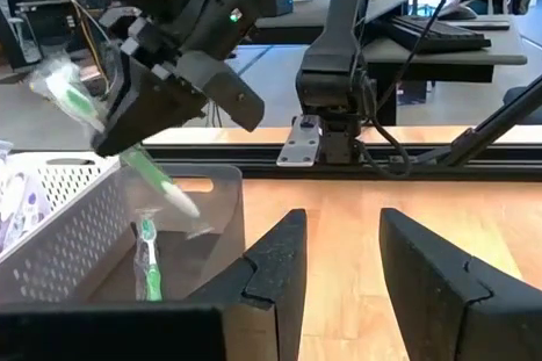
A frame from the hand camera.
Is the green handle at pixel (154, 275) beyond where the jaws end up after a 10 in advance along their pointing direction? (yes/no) No.
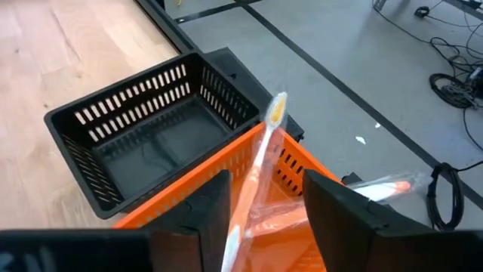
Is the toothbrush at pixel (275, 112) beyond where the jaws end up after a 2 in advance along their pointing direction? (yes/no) Yes.
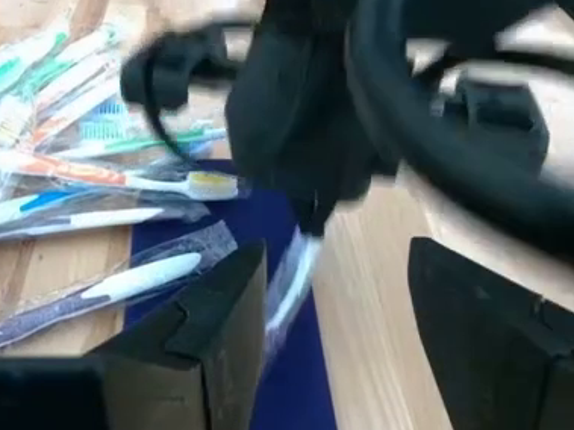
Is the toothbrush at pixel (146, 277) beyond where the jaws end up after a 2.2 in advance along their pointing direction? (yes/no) Yes.
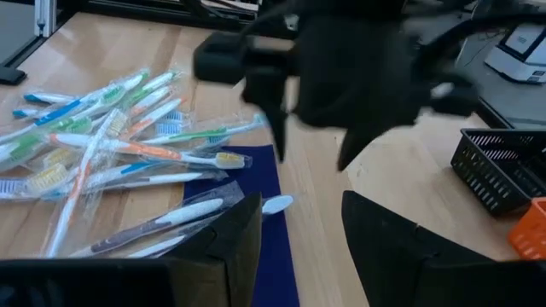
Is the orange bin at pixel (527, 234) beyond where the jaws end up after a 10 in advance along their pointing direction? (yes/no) No.
